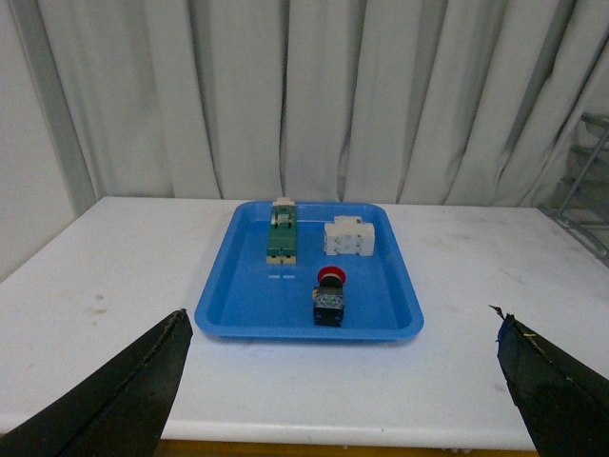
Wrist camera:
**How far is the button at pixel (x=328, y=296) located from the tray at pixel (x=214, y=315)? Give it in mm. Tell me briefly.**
It comes to 138 mm.

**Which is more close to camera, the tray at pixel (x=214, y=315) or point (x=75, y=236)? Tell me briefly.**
That would be the tray at pixel (x=214, y=315).

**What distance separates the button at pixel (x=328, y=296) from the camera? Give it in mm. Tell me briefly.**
458 mm from the camera.

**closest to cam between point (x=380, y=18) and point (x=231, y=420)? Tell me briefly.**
That's point (x=231, y=420).

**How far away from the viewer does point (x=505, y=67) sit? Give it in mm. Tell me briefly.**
594 mm.

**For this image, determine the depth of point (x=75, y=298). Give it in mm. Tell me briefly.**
501 mm or so.

